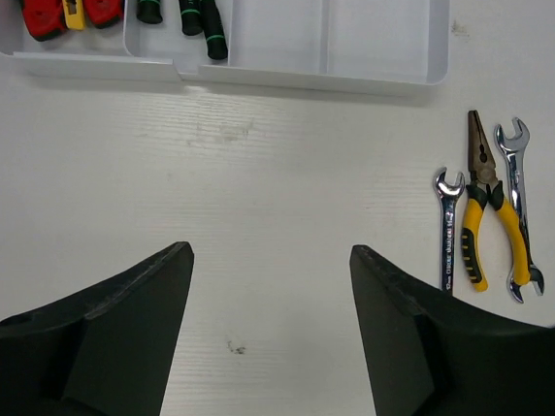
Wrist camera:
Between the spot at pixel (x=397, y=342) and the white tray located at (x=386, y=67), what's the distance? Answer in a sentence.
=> The 3D distance between the spot at pixel (x=397, y=342) and the white tray located at (x=386, y=67) comes to 11.9in.
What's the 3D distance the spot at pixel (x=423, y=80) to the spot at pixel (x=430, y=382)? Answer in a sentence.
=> Taking depth into account, the spot at pixel (x=423, y=80) and the spot at pixel (x=430, y=382) are 12.8in apart.
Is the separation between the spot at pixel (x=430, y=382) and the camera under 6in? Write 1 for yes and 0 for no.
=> 1
